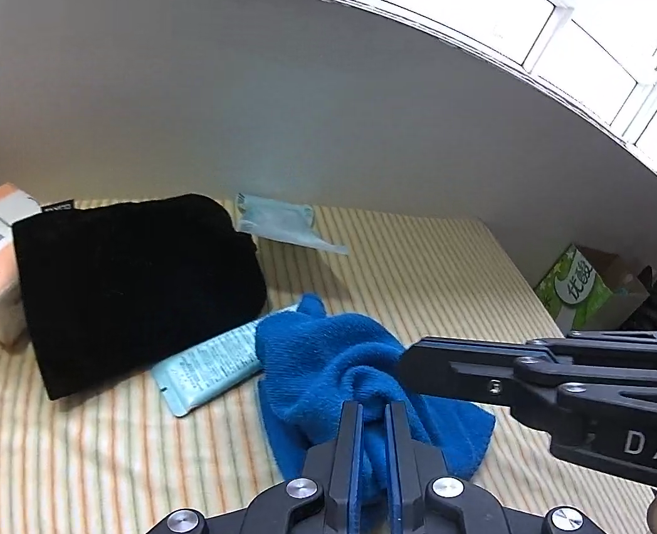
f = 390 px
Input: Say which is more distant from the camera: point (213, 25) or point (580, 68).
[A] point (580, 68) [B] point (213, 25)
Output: A
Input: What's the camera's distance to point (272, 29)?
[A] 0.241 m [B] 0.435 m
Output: A
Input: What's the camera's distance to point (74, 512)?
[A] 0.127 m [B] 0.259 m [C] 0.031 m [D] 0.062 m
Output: A
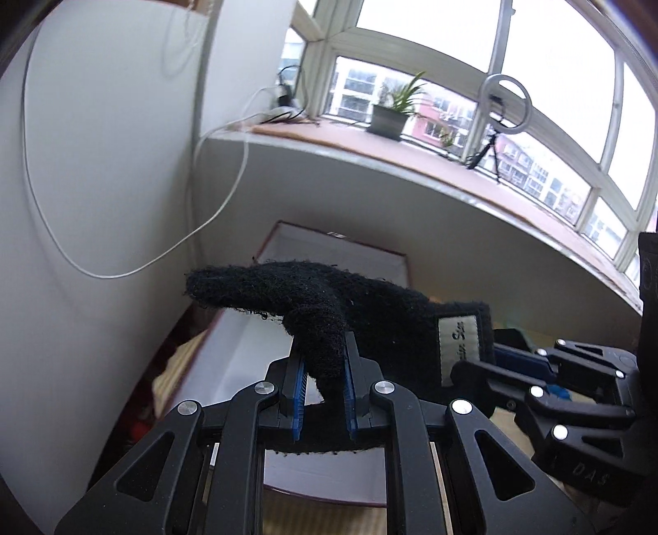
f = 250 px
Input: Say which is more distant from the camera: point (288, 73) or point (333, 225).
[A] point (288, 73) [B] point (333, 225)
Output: A
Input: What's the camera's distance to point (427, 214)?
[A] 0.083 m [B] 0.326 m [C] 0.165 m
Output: B
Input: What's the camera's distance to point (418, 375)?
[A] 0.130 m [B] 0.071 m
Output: A
